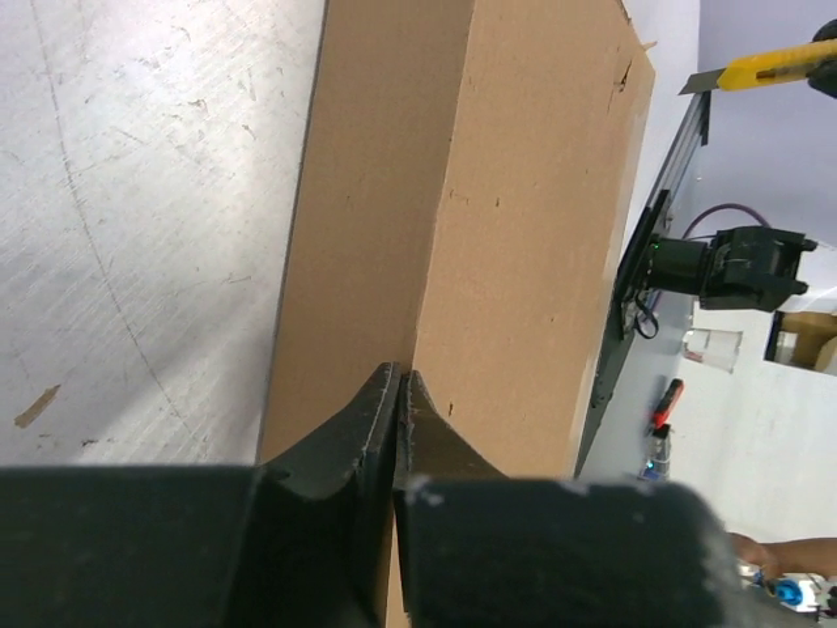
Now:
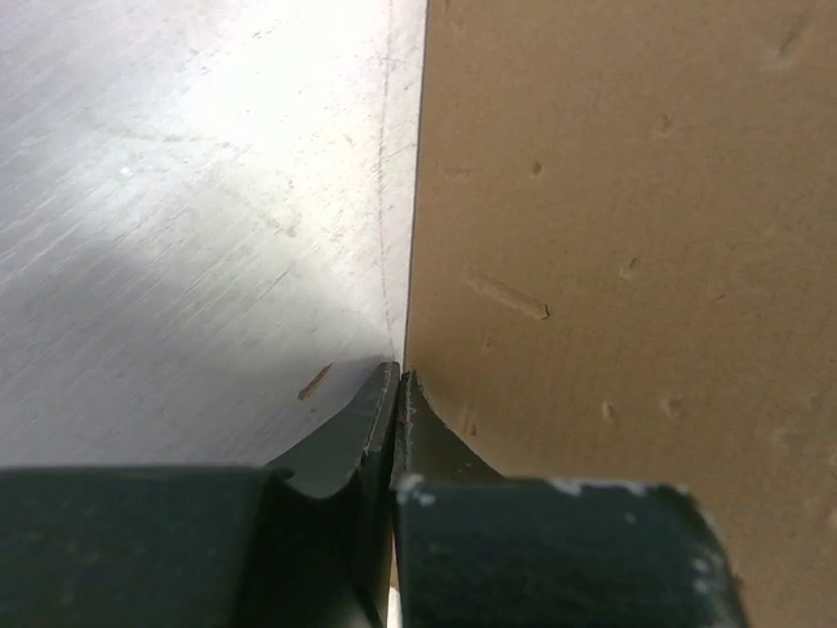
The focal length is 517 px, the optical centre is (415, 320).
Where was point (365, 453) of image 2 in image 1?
on the gripper
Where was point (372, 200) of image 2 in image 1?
[66, 216]
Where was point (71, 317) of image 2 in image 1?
out of view
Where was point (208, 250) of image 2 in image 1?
out of view
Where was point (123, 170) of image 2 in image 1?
out of view
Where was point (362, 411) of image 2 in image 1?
on the gripper
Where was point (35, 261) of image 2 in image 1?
out of view
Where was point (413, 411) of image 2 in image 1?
on the gripper
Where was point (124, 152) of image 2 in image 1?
out of view
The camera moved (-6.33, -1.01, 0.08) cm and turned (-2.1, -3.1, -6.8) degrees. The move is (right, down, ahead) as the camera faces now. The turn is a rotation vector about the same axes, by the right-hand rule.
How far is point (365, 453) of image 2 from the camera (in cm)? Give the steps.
Match in image 1: it moves with the camera, so can't triangulate
Depth ~ 8.4 cm
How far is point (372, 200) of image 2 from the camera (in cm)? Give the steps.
Match in image 1: (66, 216)
Lens distortion: small
With the camera's turn undone = (66, 216) rotated by (2.1, 3.1, 6.8) degrees = (118, 162)
Parallax in x = 118 - 372 = -254 px
Pixels from centre = 118 - 415 = -297 px
Depth = (focal length * move right - pixels from centre * move ahead) / parallax = (517 * (-6.33) - (-297) * 0.08) / (-254) = (-3272.61 - (-23.76)) / (-254) = -3248.85 / (-254) = 12.8 cm
